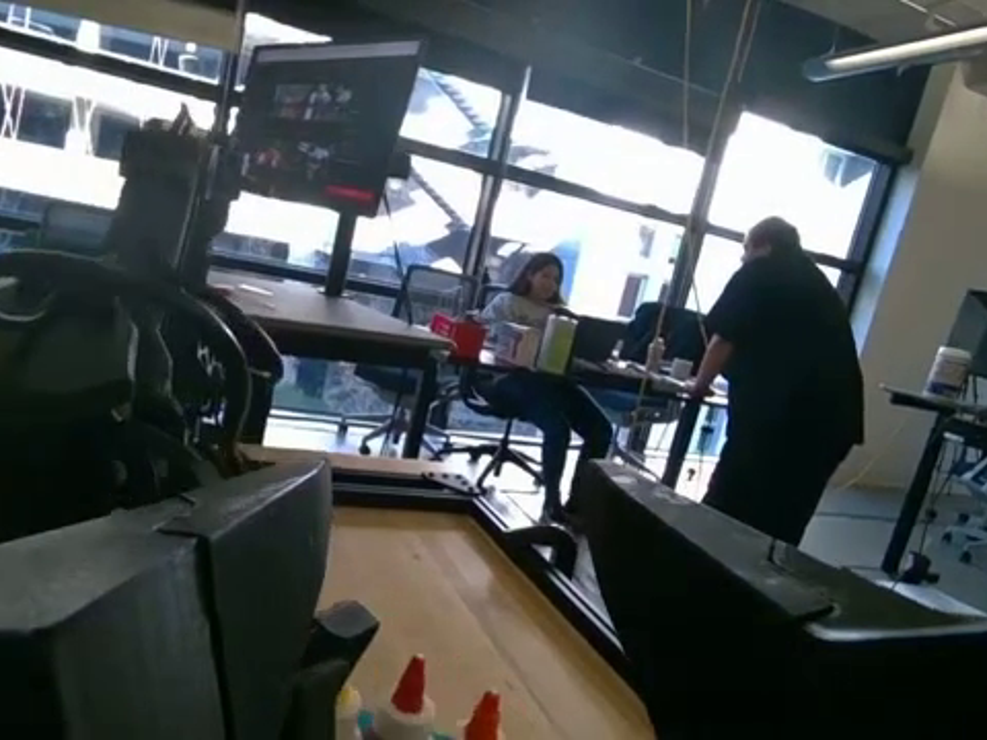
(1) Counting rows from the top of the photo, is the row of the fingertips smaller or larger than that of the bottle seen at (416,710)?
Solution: smaller
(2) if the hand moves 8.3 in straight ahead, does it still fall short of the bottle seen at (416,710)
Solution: no
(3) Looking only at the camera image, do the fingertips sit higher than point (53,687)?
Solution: yes
